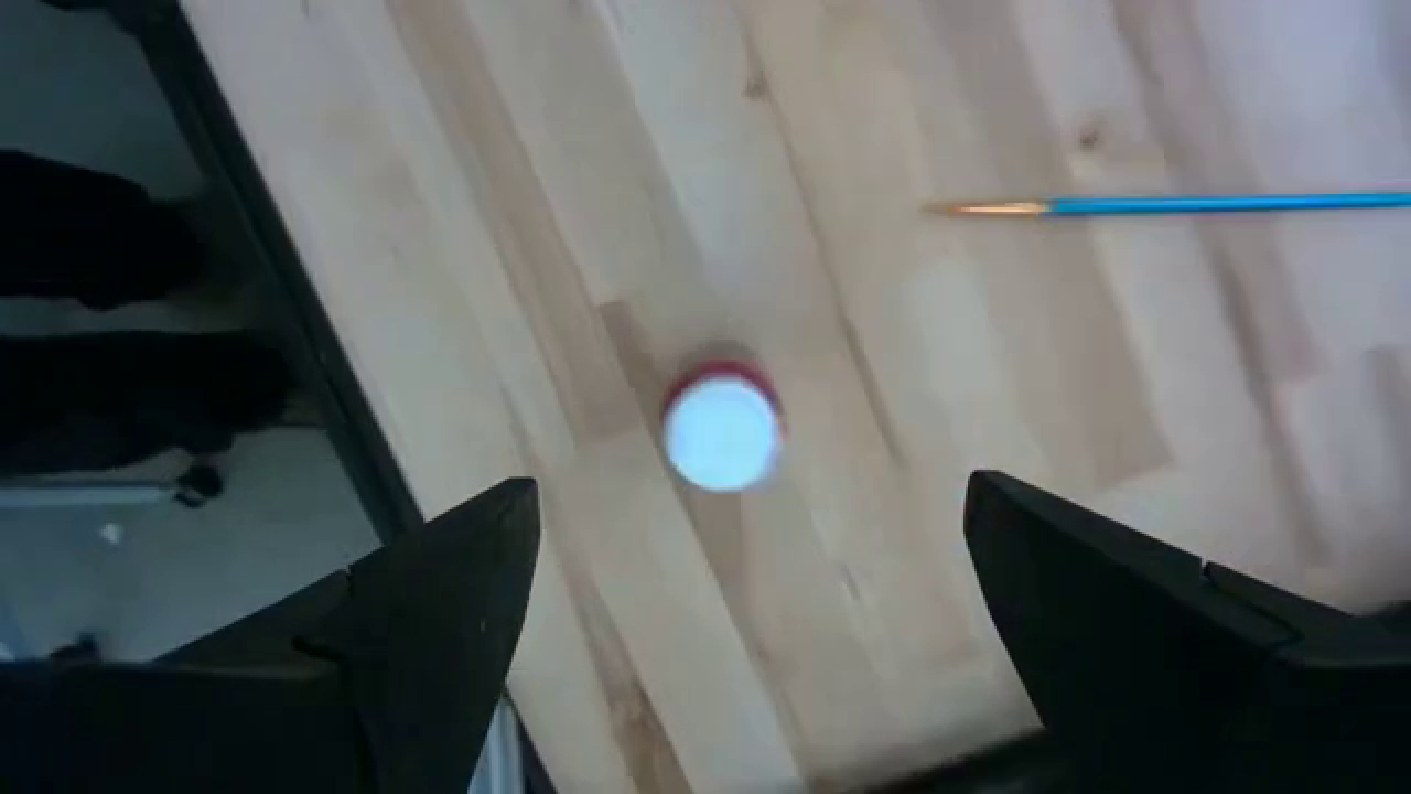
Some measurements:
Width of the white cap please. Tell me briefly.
Approximately 3 centimetres.
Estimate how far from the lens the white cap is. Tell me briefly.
Somewhere near 17 centimetres.
